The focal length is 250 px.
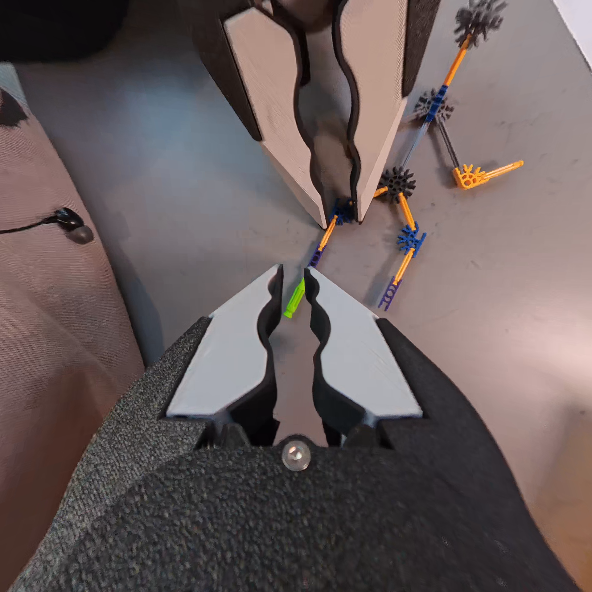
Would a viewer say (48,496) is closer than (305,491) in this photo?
No

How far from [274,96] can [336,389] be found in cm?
12.1

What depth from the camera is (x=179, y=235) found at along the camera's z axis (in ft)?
0.586

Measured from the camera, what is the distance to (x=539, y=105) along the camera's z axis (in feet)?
0.505

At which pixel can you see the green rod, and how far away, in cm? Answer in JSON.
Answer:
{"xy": [294, 298], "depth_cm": 16.6}

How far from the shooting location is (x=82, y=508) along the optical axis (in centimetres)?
4.7

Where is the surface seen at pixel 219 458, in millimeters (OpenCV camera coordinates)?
(-16, 33, 51)

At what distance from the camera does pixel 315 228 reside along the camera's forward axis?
0.555ft

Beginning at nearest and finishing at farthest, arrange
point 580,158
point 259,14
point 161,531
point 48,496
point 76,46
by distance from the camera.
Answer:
point 161,531, point 259,14, point 48,496, point 580,158, point 76,46

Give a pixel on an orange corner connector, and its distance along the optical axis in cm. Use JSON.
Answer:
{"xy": [469, 176], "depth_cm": 15.4}

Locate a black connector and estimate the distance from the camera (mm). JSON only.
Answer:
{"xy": [397, 184], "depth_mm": 160}

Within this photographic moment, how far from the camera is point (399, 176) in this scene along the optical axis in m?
0.158

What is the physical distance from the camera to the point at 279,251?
172mm

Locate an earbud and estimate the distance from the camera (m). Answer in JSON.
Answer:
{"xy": [75, 225], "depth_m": 0.153}

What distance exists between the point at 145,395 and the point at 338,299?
0.249 feet

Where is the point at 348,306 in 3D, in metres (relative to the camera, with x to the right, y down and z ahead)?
(0.022, 0.004, 0.103)

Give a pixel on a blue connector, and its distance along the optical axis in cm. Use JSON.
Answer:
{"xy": [411, 239], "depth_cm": 15.8}

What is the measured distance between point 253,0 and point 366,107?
5.6 cm

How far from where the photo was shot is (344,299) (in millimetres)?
107

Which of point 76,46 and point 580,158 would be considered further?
point 76,46

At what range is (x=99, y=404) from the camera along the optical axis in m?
0.132

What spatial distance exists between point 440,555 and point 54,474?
159 millimetres
